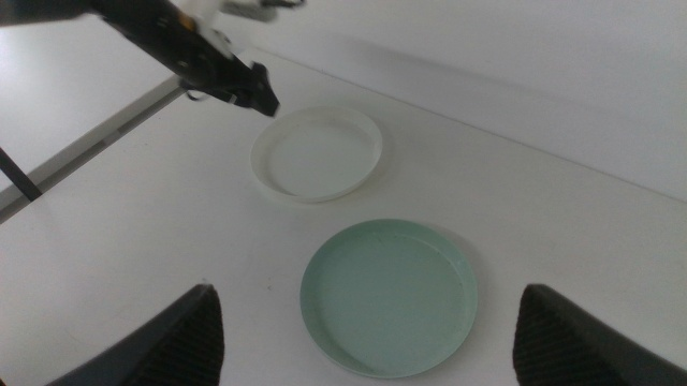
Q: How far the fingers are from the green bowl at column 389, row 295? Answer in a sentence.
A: Measured at the fingertips, my distance to the green bowl is 0.416 metres.
